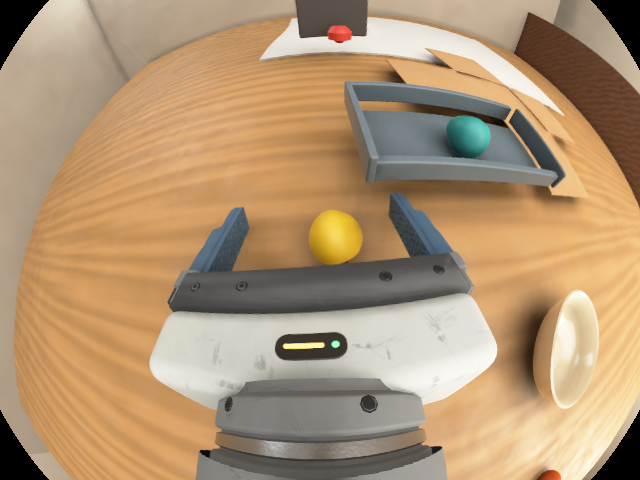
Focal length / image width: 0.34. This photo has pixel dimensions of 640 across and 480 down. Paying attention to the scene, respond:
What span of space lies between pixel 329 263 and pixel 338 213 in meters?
0.035

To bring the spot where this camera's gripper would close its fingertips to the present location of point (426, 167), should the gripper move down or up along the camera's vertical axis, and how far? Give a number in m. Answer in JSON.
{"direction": "up", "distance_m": 0.028}

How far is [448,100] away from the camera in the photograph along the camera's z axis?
17.9 cm

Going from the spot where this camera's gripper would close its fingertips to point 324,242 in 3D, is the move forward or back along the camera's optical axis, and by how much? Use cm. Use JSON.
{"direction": "back", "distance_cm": 2.2}

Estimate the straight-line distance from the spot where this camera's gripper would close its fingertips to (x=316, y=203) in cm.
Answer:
3.4

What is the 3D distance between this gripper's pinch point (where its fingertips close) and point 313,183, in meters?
0.052

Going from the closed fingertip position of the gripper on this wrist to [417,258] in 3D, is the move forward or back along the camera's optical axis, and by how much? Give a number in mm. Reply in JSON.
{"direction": "back", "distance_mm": 86}

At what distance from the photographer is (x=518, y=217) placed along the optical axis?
176 millimetres

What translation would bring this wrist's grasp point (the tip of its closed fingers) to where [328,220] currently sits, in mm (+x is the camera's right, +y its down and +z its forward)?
(8, 10, -20)

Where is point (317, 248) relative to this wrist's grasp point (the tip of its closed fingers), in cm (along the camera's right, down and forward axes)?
(0.1, 2.8, -1.7)

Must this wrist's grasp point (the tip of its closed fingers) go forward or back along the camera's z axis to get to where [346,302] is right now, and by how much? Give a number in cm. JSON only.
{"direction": "back", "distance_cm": 9.8}

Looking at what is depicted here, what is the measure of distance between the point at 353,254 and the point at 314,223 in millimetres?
35

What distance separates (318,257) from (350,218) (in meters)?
0.035

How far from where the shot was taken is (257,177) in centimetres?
21.2

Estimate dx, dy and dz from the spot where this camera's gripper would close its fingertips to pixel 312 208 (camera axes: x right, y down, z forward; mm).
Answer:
(-4, -6, 30)

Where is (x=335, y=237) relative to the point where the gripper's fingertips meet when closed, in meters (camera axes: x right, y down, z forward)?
(0.012, 0.021, -0.024)

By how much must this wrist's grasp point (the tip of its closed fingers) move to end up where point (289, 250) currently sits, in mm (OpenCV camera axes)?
(-23, 31, 15)

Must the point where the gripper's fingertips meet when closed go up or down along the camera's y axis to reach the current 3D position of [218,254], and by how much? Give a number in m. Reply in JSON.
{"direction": "down", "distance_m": 0.031}

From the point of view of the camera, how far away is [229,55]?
0.434 m

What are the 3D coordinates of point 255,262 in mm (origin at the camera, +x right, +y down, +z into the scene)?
(-53, 19, 175)
